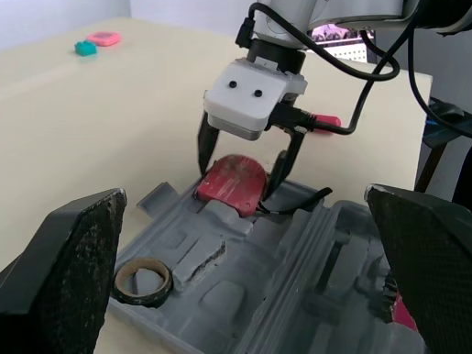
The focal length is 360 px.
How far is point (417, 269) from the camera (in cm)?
7.8
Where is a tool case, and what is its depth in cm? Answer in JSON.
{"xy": [287, 291], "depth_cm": 25.6}
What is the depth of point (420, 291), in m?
0.08
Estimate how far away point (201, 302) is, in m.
0.25
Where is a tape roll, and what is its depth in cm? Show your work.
Position in the image: (154, 300)
Opposite edges: (140, 305), (146, 257)
Apparent size = sqrt((146 - 140)^2 + (305 - 257)^2) = 48 px
Actual size ≈ 3.6 cm
Depth = focal length * actual size / apparent size = 360 * 3.6 / 48 = 27.0 cm
